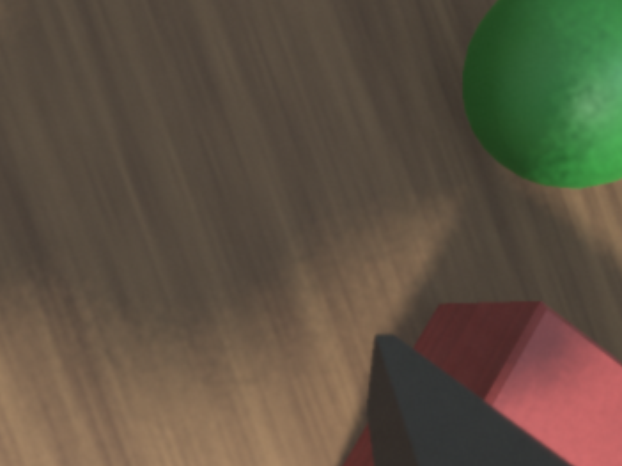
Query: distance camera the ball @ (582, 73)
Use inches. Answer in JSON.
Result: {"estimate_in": 5.5}
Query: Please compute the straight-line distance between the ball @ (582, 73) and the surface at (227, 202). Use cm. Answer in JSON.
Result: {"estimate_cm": 6.8}
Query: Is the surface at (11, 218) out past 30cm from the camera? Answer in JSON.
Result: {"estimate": false}
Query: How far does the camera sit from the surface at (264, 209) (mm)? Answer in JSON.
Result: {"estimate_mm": 159}
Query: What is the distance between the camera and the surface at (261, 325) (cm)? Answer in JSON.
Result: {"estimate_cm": 15.6}
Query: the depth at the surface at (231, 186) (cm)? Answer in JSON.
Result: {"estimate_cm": 15.7}
